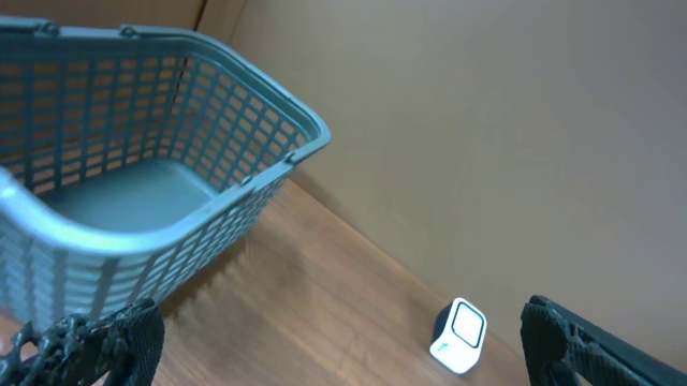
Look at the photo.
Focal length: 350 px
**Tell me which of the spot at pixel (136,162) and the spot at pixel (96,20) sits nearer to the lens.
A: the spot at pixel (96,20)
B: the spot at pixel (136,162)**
A

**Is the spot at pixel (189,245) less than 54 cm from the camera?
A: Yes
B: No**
A

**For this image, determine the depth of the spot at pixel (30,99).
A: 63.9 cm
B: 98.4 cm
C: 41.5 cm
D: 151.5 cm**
C

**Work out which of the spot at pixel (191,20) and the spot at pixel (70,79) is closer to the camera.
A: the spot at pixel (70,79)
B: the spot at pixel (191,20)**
A

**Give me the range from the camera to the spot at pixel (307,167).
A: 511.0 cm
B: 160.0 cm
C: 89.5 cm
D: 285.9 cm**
C

